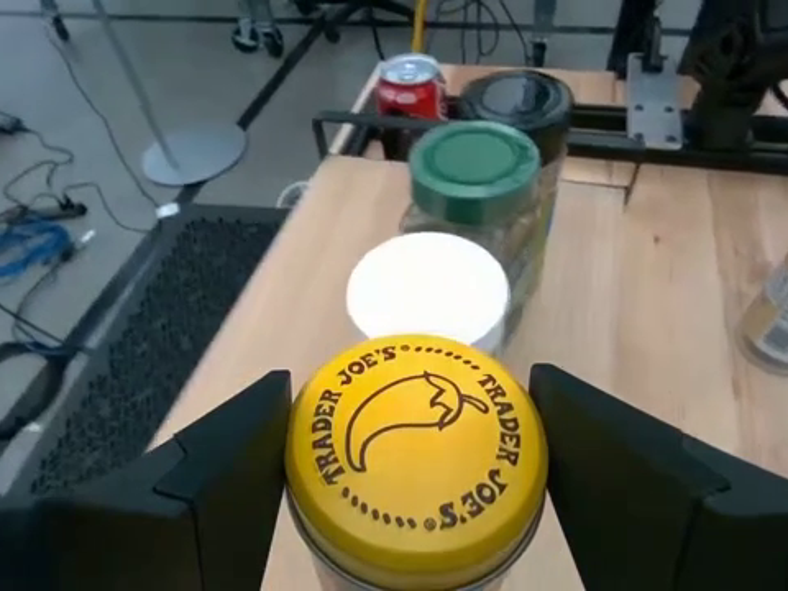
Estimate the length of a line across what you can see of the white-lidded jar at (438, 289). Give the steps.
Physical size ≈ 4.5 cm
Opposite edges: (350, 278), (508, 299)
Size in the image = sqrt((508 - 350)^2 + (299 - 278)^2) = 159 px
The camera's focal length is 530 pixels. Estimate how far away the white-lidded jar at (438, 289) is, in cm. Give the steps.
Depth = focal length * physical size / size in the image = 530 * 4.5 / 159 = 15.0 cm
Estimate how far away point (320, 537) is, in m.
0.087
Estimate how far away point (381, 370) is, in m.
0.104
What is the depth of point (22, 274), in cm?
169.9
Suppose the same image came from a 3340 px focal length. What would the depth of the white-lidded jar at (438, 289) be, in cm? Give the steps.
Depth = focal length * physical size / size in the image = 3340 * 4.5 / 159 = 94.5 cm
